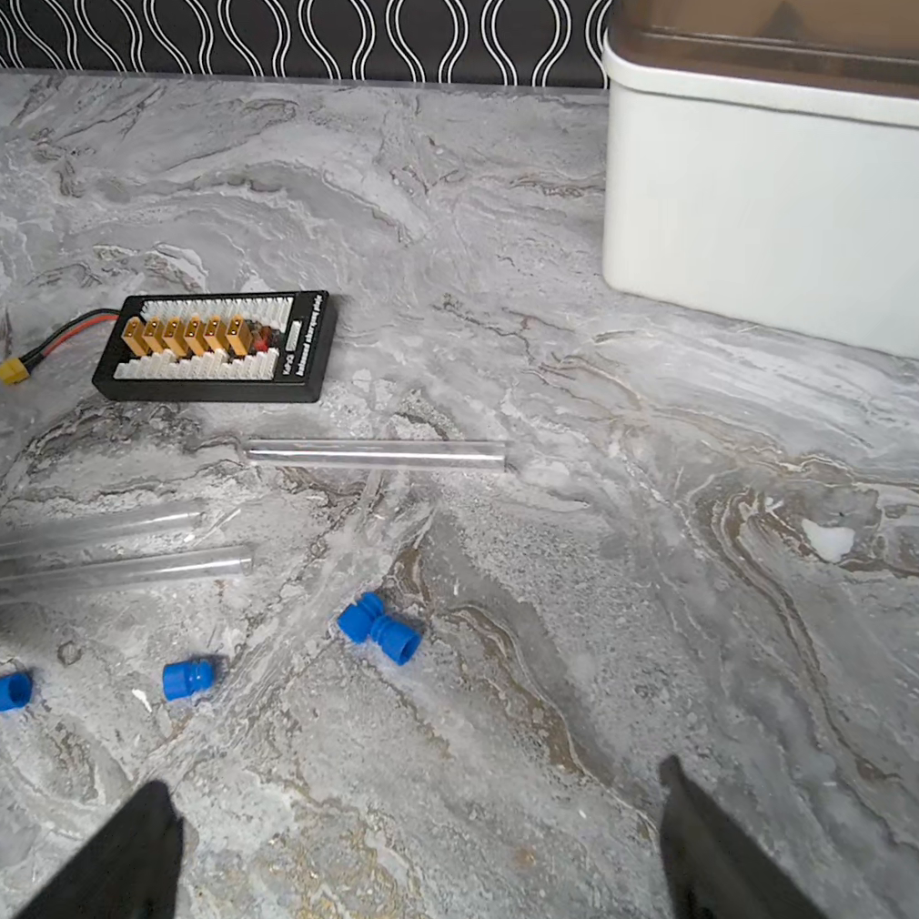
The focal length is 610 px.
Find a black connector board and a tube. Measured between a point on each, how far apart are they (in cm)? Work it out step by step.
Black connector board: pixel (232, 348), depth ~ 37.4 cm
Tube: pixel (38, 587), depth ~ 33.4 cm
Offset in the image plane ~ 15.9 cm
Depth offset = 37.4 - 33.4 = 4.0 cm
Distance = sqrt(offset in the image plane**2 + depth offset**2) = sqrt(15.9**2 + 4.0**2) = 16.4 cm
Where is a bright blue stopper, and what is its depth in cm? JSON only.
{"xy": [190, 678], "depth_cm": 28.6}
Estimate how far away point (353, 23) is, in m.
0.503
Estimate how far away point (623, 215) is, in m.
0.315
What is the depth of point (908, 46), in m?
0.209
